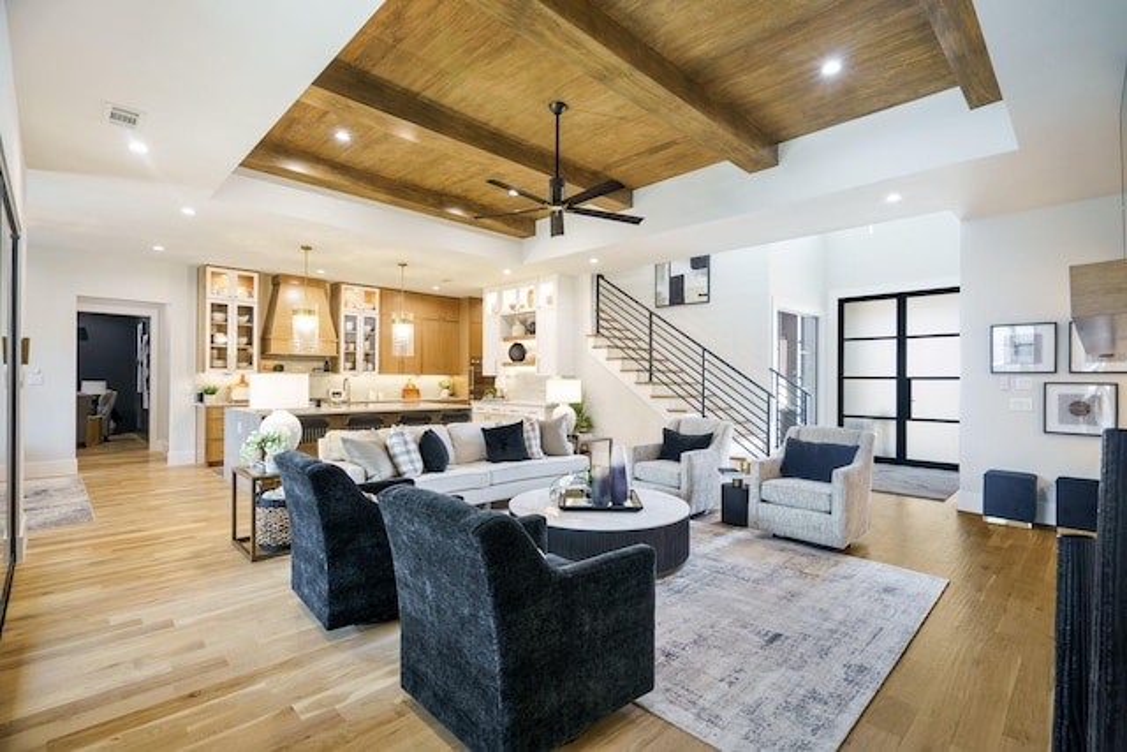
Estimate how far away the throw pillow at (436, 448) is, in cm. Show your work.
Endpoints: (427, 428), (439, 472)
Real span ≈ 40.5 cm
Span in pixels = √((439 − 427)² + (472 − 428)²) = 46 px
Focal length ≈ 560 px
Depth = focal length × real span ÷ span in pixels = 560 × 40.5 ÷ 46 = 493.0 cm
